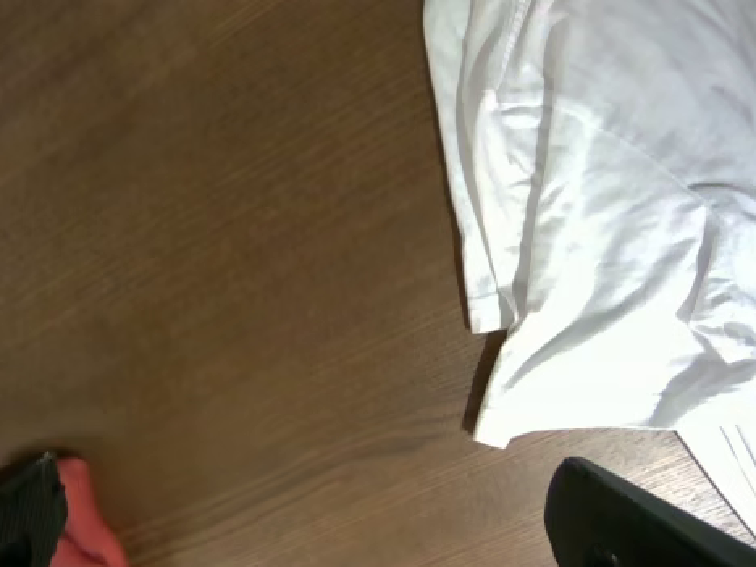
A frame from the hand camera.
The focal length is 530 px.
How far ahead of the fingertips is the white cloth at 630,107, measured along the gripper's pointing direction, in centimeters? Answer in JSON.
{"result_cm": 22.8}
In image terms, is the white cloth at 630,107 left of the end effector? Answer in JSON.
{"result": false}
